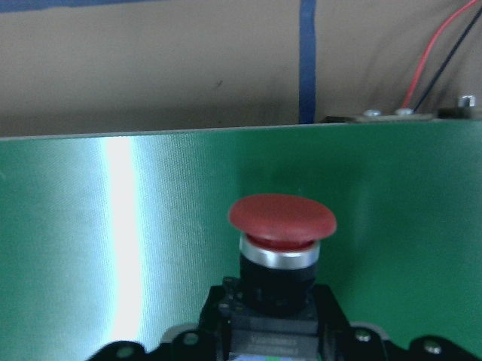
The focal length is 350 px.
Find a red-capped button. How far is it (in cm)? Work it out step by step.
Position in the image: (280, 222)
Opposite edges: (230, 222), (336, 222)
Size in the image = 336 − 230 = 106 px
Physical size ≈ 4.2 cm
Depth = focal length × physical size ÷ size in the image = 350 × 4.2 ÷ 106 = 13.9 cm
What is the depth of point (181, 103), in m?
0.230
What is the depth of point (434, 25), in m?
0.209
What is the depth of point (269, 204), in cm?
14.5
